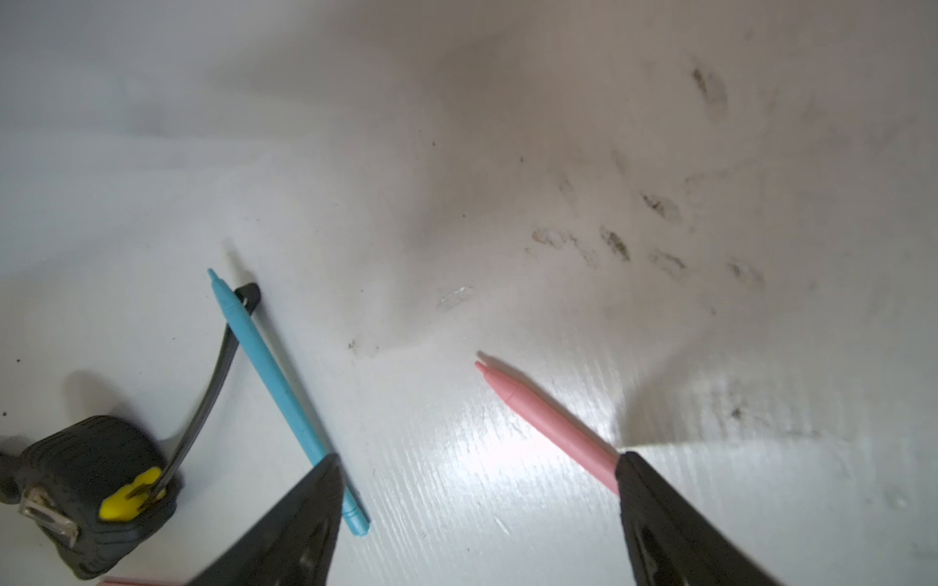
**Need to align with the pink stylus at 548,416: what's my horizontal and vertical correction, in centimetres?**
right: 2.3 cm / up: 0.7 cm

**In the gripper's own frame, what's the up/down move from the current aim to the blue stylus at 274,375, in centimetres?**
up: 0.4 cm

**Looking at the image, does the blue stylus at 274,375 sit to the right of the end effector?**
no

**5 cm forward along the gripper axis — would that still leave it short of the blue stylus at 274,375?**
no

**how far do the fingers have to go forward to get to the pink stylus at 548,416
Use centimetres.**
1.4 cm

